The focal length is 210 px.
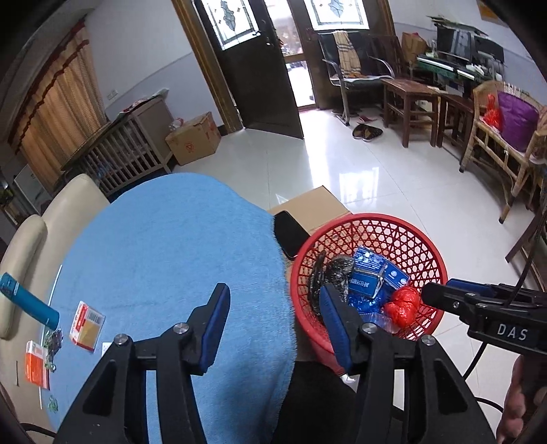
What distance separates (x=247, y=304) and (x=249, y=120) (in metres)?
2.331

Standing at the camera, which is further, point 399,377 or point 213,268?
point 399,377

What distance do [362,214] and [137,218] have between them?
1.668 ft

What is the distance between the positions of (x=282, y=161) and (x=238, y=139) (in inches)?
32.67

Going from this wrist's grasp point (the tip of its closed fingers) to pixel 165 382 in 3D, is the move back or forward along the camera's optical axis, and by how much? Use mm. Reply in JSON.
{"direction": "back", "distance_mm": 84}

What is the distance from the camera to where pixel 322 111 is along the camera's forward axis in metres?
2.070

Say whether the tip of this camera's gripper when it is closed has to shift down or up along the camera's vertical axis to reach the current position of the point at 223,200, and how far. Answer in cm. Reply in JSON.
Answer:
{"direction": "up", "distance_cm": 9.7}

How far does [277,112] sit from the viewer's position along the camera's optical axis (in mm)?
1684

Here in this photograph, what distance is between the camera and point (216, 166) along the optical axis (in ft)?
5.945

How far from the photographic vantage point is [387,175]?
115.6 centimetres

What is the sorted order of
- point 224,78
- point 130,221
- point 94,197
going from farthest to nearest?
point 224,78
point 94,197
point 130,221

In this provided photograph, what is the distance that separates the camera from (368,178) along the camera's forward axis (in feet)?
3.892

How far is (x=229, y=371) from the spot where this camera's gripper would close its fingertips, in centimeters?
13.4

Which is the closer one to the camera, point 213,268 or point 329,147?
point 213,268

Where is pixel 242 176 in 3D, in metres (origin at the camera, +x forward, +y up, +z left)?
(1.569, 0.454, 0.233)

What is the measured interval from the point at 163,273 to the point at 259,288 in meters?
0.171

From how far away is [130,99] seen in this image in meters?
1.683

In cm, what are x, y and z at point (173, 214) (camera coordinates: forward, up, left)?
(40.3, 4.2, 20.8)

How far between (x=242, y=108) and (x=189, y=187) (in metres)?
2.047

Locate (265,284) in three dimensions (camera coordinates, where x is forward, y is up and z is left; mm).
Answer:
(251, -61, 9)

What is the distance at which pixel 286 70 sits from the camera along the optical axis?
48.02 inches

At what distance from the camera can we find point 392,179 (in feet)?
3.674

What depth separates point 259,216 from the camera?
0.349 meters

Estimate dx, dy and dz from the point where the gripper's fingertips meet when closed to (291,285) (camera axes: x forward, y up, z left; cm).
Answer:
(15.5, -3.6, -2.6)

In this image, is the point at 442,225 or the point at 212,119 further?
the point at 212,119

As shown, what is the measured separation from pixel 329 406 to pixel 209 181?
0.471 metres

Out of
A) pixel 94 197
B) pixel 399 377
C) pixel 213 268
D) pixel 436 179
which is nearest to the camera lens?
pixel 213 268
